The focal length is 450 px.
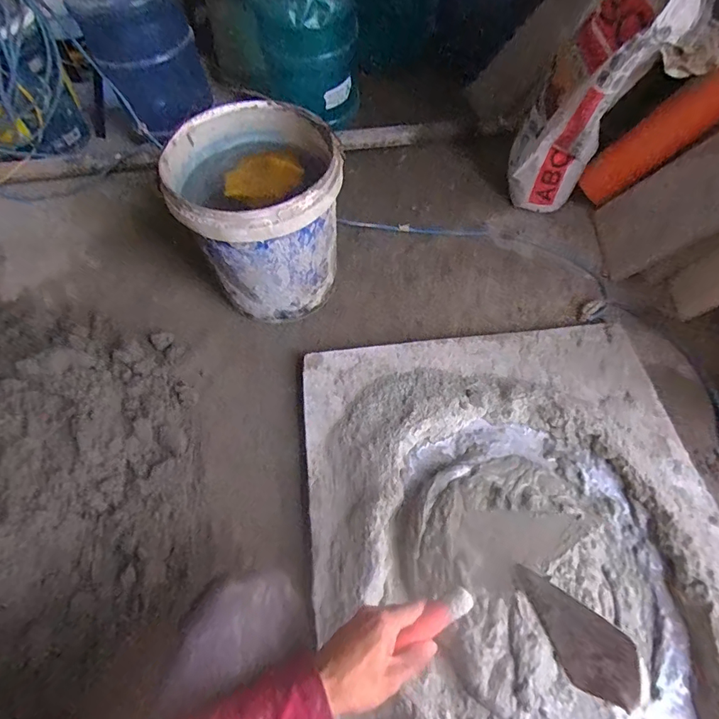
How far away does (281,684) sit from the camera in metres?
0.402

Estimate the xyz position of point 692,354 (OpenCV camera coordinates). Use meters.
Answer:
(0.645, -0.009, 0.870)

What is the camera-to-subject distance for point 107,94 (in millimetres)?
1149

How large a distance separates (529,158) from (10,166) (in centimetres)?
118.0

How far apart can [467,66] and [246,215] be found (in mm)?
1139

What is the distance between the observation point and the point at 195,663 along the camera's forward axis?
1.454ft

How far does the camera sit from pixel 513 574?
1.708 ft

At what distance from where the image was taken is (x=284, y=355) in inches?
36.69

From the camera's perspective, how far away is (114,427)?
0.759m

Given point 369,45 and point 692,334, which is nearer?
point 692,334

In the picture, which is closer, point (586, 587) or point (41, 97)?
point (586, 587)

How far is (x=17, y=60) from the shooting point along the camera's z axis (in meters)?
0.973

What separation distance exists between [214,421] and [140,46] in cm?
91.7

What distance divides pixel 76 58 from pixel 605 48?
1.265m

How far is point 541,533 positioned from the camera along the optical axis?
51.2 centimetres

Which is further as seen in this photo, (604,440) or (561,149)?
(561,149)

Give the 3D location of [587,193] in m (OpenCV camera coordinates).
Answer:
(0.535, -0.390, 1.055)

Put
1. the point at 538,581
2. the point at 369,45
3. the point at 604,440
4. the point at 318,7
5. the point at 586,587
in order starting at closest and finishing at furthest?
1. the point at 538,581
2. the point at 586,587
3. the point at 604,440
4. the point at 318,7
5. the point at 369,45

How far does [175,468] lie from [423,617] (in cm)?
48.9

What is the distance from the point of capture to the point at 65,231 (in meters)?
1.014

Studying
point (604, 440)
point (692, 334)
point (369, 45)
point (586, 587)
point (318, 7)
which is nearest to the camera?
point (586, 587)

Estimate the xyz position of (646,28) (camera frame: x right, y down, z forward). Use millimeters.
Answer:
(464, -535, 726)

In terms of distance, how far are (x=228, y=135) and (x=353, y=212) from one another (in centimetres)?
34.4
